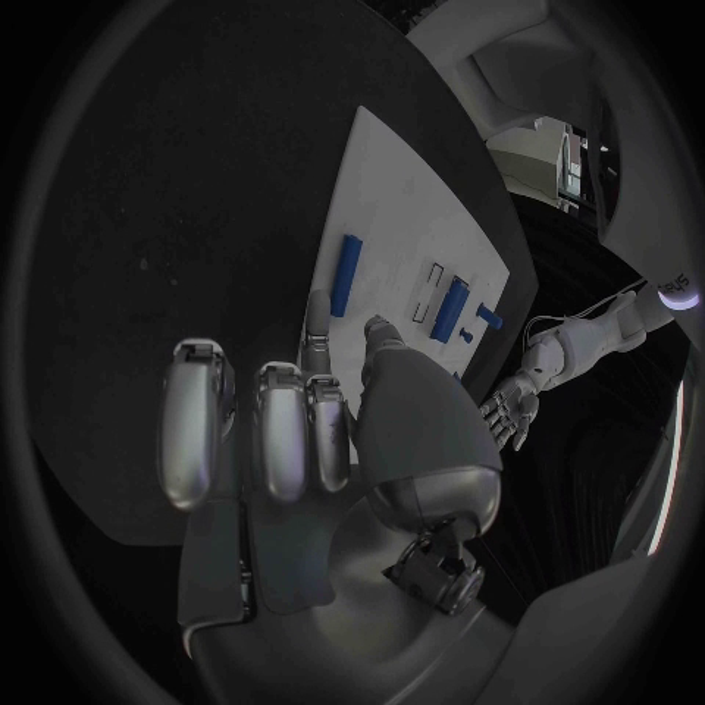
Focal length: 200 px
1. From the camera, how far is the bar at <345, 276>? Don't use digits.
fourteen centimetres
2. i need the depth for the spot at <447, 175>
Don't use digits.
fifteen centimetres
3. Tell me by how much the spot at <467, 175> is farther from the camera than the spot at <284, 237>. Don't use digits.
four centimetres
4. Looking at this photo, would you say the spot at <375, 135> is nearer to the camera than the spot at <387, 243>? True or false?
true
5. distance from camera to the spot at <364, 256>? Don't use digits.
fifteen centimetres
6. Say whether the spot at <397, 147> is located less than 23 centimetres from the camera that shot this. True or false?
true
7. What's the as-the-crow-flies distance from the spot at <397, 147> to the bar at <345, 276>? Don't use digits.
ten centimetres
